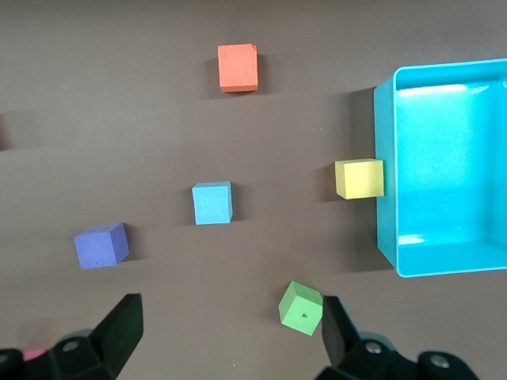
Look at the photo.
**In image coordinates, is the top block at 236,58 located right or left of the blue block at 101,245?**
Right.

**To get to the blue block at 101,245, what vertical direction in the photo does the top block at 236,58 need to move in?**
Down.

